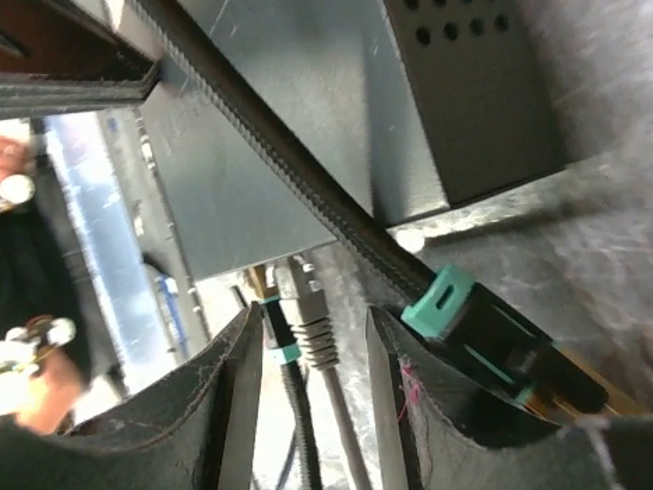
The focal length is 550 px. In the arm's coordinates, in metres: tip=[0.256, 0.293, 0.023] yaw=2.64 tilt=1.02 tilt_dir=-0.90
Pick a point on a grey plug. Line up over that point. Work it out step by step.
Grey plug: pixel (317, 320)
Where the gripper would land: (317, 324)
Error right in the image ~ -0.004 m
Error up in the image ~ -0.002 m
Image right, in the arm's axes = (cos(yaw), sin(yaw)) = (cos(2.64), sin(2.64)) = (-0.877, 0.481)
Image up, in the arm's axes = (-sin(yaw), cos(yaw)) = (-0.481, -0.877)
Move = error right * image right + error up * image up = -0.004 * (-0.877, 0.481) + (-0.002) * (-0.481, -0.877) = (0.004, 0.000) m
Goal = tip + move = (0.256, 0.293) + (0.004, 0.000) = (0.260, 0.293) m
Length of the move = sqrt(0.004**2 + 0.000**2) = 0.004 m
Already lined up (within 0.02 m)? 0.004 < 0.02, so yes
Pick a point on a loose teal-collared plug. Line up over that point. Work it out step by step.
Loose teal-collared plug: pixel (493, 348)
Where the gripper would land: (317, 324)
Error right in the image ~ 0.059 m
Error up in the image ~ 0.034 m (measured parallel to the ground, though from here the point appears below the landing spot)
Image right, in the arm's axes = (cos(yaw), sin(yaw)) = (cos(2.64), sin(2.64)) = (-0.877, 0.481)
Image up, in the arm's axes = (-sin(yaw), cos(yaw)) = (-0.481, -0.877)
Move = error right * image right + error up * image up = 0.059 * (-0.877, 0.481) + 0.034 * (-0.481, -0.877) = (-0.068, -0.001) m
Goal = tip + move = (0.256, 0.293) + (-0.068, -0.001) = (0.188, 0.292) m
Length of the move = sqrt((-0.068)**2 + (-0.001)**2) = 0.068 m
Already lined up (within 0.02 m)? 0.068 >= 0.02, so no
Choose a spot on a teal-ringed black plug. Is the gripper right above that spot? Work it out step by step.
Teal-ringed black plug: pixel (279, 331)
Where the gripper would land: (317, 324)
Error right in the image ~ -0.023 m
Error up in the image ~ -0.018 m
Image right, in the arm's axes = (cos(yaw), sin(yaw)) = (cos(2.64), sin(2.64)) = (-0.877, 0.481)
Image up, in the arm's axes = (-sin(yaw), cos(yaw)) = (-0.481, -0.877)
Move = error right * image right + error up * image up = -0.023 * (-0.877, 0.481) + (-0.018) * (-0.481, -0.877) = (0.029, 0.005) m
Goal = tip + move = (0.256, 0.293) + (0.029, 0.005) = (0.285, 0.298) m
Length of the move = sqrt(0.029**2 + 0.005**2) = 0.029 m
Lined up (within 0.02 m)? 0.029 >= 0.02, so no
